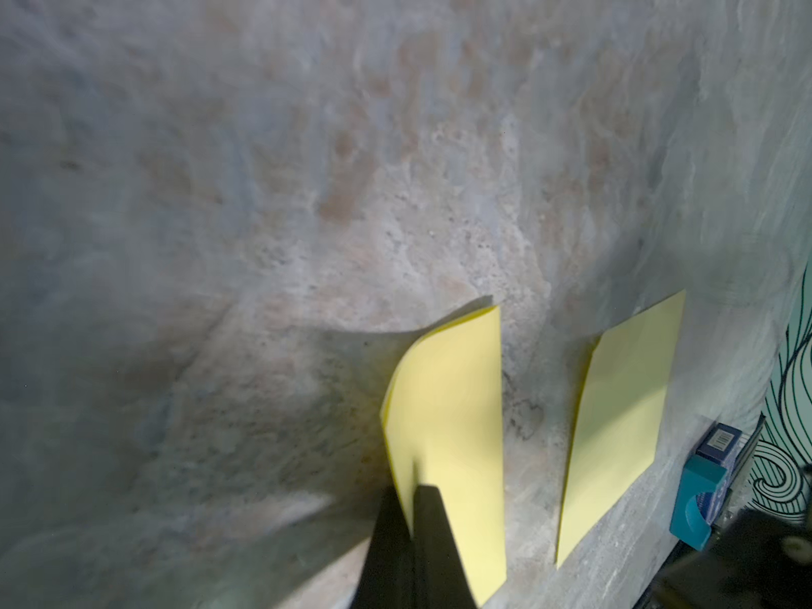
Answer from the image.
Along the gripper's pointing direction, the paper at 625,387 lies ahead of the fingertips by 0.082 meters.
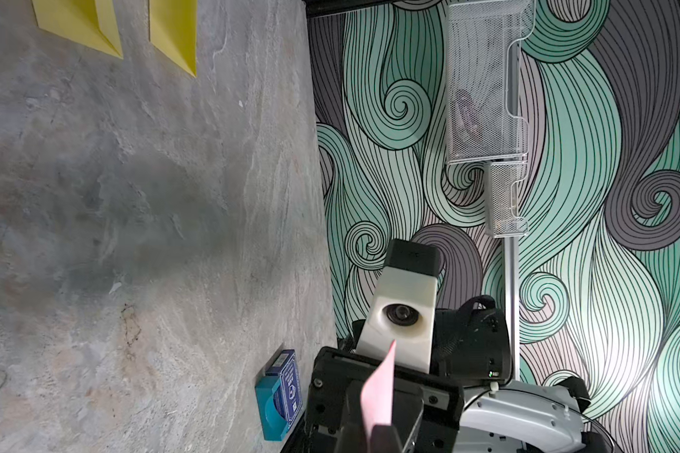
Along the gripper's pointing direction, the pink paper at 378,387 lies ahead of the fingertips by 0.014 meters.
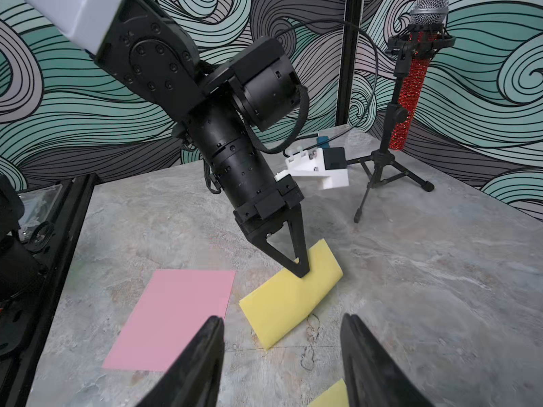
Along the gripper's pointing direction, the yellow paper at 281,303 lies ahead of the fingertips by 0.116 meters.
